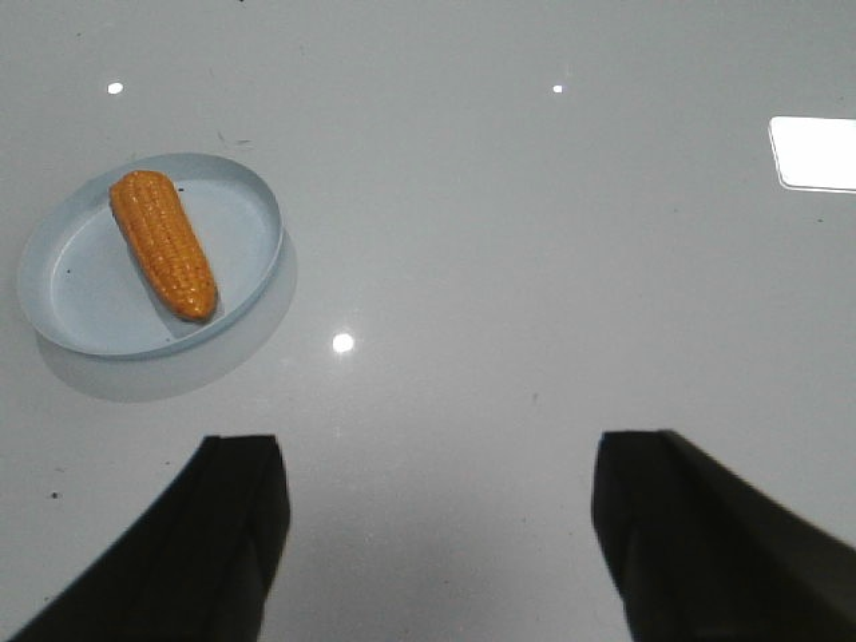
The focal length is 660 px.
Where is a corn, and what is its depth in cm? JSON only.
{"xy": [162, 241], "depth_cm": 43.9}
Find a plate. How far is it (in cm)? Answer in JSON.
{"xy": [248, 216], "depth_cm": 50.3}
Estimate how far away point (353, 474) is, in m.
0.380
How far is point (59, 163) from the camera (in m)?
0.550
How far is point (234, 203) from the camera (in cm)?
51.1
